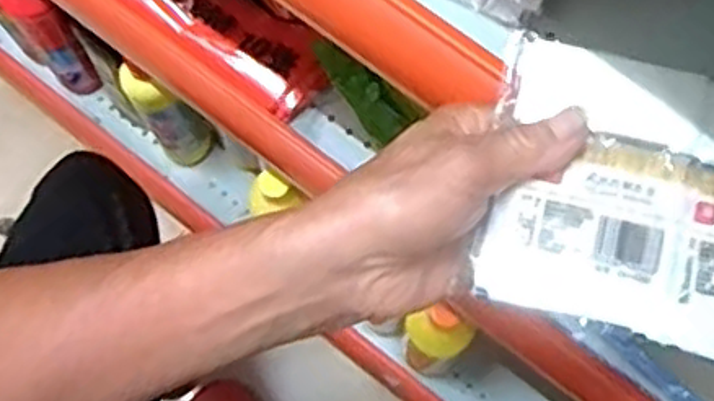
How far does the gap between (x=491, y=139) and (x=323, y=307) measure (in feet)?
0.288

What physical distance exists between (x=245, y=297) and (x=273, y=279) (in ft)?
0.040

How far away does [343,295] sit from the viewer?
13.56 inches

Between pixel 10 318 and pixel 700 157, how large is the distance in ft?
0.868

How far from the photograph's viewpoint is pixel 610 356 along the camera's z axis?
24.47 inches

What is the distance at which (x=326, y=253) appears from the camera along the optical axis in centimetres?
33.7

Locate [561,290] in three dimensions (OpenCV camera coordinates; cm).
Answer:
(7.6, 3.4, 34.6)

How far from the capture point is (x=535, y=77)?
1.184 ft

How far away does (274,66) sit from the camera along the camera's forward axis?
67.3cm

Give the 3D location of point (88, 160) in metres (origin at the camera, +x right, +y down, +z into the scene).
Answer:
(-0.222, -0.034, 0.777)

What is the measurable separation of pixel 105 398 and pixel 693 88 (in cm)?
25.5

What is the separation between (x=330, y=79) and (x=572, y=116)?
33.4cm

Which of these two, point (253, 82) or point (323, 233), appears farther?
point (253, 82)

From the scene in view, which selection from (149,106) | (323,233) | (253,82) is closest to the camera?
(323,233)

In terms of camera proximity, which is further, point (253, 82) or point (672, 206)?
point (253, 82)

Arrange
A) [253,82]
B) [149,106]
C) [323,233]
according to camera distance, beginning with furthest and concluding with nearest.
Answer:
[149,106] → [253,82] → [323,233]

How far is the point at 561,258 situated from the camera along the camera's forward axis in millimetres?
346

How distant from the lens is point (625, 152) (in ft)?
1.160

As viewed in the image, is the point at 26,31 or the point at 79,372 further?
the point at 26,31

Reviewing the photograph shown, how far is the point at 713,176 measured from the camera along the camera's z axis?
353 mm

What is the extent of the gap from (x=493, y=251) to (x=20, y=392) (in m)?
0.180

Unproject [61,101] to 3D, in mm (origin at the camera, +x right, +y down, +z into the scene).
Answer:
(-341, -115, 1077)

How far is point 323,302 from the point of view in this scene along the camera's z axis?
1.132 ft
